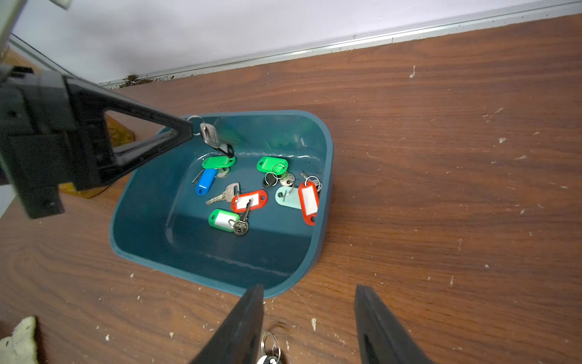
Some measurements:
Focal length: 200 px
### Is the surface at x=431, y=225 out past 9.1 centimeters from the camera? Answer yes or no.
Yes

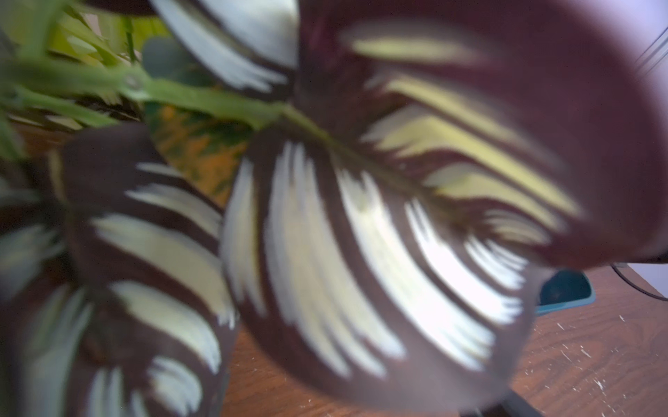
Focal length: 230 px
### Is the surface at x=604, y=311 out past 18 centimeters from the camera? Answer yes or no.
Yes

